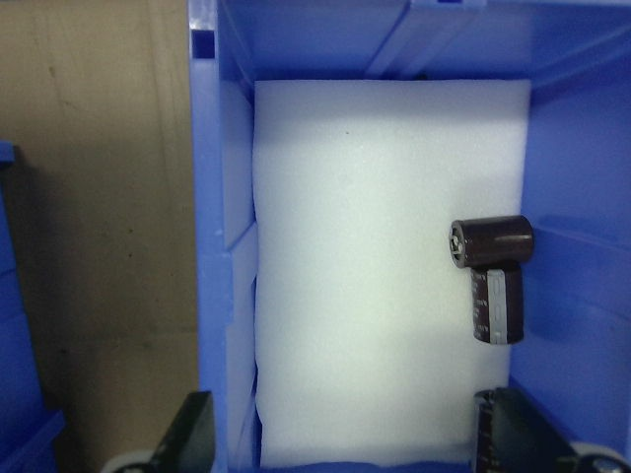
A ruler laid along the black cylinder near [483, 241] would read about 2 inches.
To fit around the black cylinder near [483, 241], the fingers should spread 1 inch.
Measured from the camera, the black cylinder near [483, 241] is 10 inches away.
